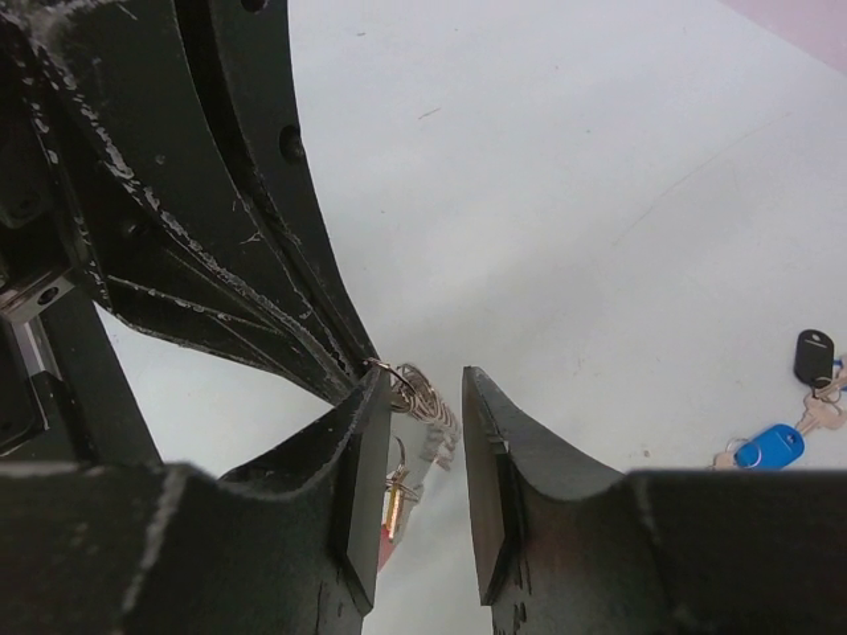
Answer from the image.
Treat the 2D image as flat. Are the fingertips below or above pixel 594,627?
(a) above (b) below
(a) above
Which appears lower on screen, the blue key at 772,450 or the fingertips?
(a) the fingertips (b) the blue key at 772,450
(b) the blue key at 772,450
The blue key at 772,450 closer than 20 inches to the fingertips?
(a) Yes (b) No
(a) Yes
